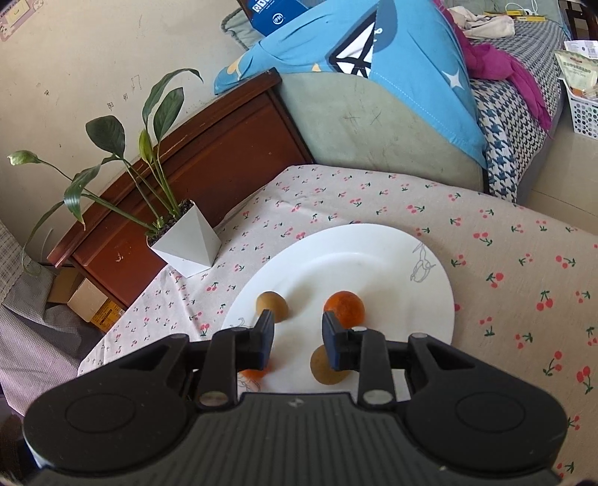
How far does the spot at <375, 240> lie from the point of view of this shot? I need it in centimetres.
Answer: 24.0 cm.
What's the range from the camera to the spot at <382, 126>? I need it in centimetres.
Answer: 32.4 cm.
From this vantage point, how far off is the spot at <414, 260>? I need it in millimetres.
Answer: 204 mm.
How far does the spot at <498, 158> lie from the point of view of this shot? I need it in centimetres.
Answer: 28.1 cm.
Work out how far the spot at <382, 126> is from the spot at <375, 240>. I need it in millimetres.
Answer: 179 mm.
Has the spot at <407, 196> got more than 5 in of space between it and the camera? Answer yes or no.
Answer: Yes.
